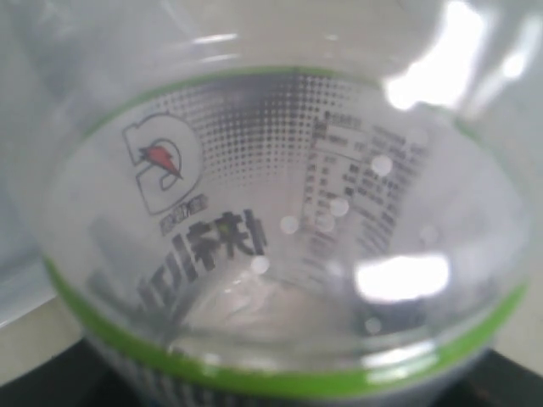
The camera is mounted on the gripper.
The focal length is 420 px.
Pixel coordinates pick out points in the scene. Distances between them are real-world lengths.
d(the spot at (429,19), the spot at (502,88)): 8.7 cm
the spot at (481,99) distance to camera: 35.9 cm
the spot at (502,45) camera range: 34.9 cm
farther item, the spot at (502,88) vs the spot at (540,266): the spot at (502,88)
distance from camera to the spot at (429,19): 37.4 cm
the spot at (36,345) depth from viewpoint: 16.0 cm
